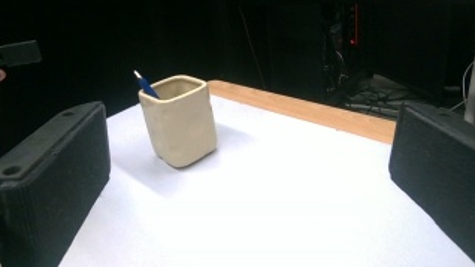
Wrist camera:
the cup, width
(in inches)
3.6 in.
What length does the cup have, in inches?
5.1 in.
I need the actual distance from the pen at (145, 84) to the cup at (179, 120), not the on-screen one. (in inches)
3.1 in.
